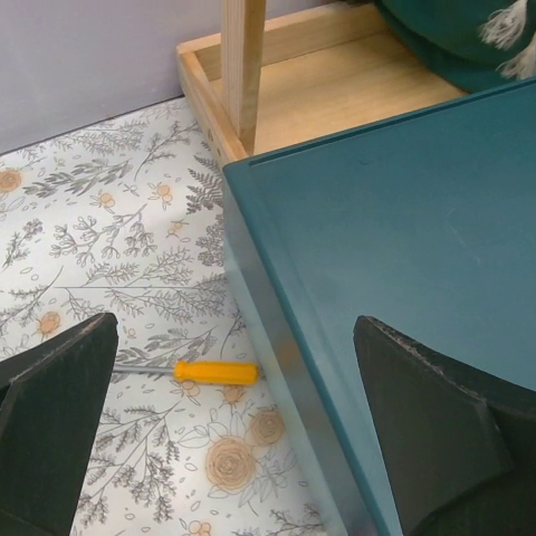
[request] Tell me whether the teal box located at (427, 258) needs to go down or up in the image to reach the yellow-handled screwdriver located at (214, 372).
[1] down
[2] up
[reply] 1
[request] Which horizontal direction in the frame leads the teal box located at (427, 258) to the yellow-handled screwdriver located at (214, 372)?
[1] left
[2] right
[reply] 1
[request] Is the yellow-handled screwdriver located at (214, 372) supposed to come closer to the camera or go farther from the camera to get to the teal box located at (427, 258)?
[1] closer
[2] farther
[reply] 1
